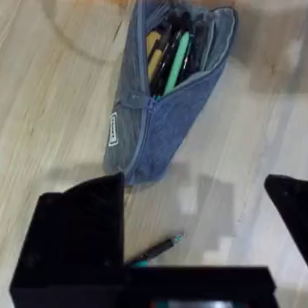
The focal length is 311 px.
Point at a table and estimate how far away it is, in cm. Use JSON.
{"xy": [8, 162], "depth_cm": 39.7}
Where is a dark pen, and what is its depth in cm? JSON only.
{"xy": [157, 249], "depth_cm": 37.6}
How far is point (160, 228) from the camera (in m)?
0.386
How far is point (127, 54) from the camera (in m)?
0.347
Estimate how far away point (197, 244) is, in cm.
38.4
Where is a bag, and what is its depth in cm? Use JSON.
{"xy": [166, 103], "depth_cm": 32.4}
